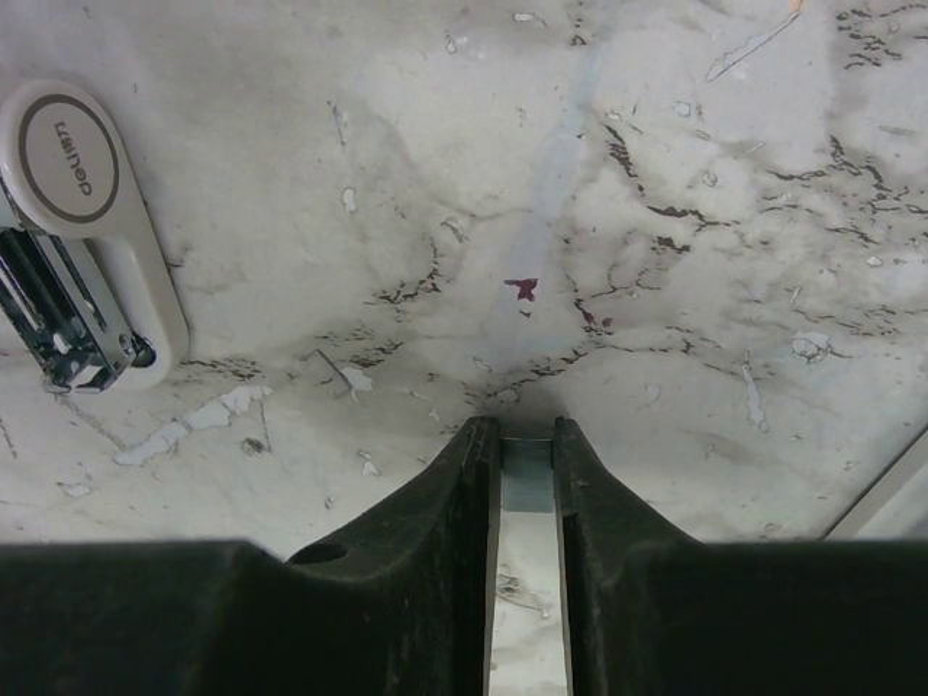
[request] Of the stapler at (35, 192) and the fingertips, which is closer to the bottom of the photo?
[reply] The fingertips.
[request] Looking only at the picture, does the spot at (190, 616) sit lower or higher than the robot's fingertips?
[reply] Lower.
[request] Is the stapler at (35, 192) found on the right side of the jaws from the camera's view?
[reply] Nope.
